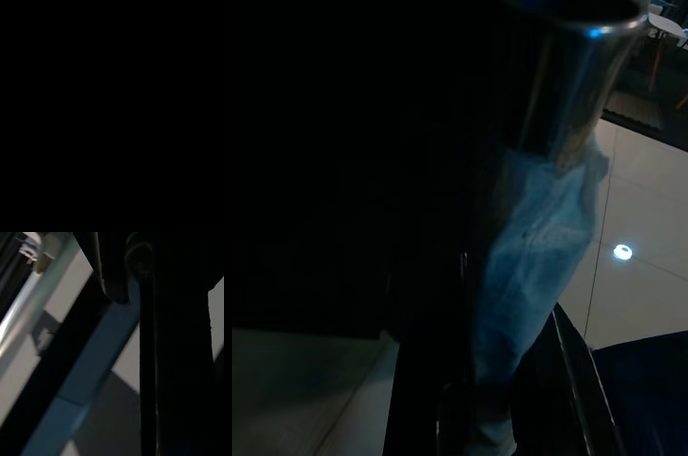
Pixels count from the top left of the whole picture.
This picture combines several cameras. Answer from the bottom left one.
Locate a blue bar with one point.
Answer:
(77, 398)

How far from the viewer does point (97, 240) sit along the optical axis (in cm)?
6.8

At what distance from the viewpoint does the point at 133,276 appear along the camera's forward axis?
0.067 meters

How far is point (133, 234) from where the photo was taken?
63 mm

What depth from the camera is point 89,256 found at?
0.075 m

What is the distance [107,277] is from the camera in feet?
0.252

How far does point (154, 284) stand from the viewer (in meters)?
0.059
